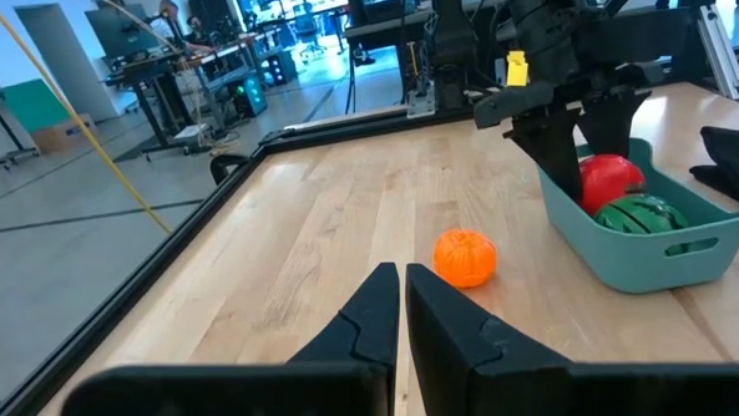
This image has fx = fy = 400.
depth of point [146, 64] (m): 3.60
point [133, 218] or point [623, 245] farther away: point [133, 218]
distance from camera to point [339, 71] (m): 4.95
